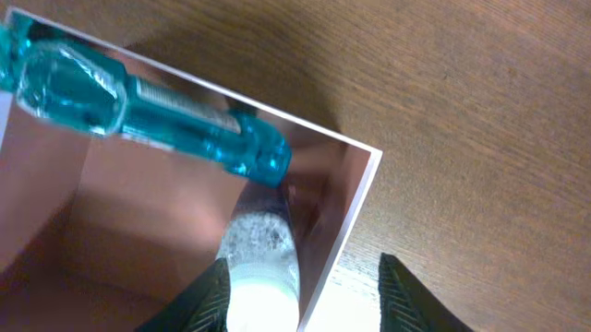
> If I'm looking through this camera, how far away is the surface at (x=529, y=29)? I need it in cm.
24.5cm
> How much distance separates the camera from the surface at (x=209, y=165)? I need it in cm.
24.7cm
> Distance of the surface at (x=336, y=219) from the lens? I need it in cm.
19.0cm
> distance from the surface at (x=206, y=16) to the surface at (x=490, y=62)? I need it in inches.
9.2in
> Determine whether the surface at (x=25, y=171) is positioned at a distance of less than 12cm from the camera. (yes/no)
no
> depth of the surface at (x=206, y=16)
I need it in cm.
22.8cm
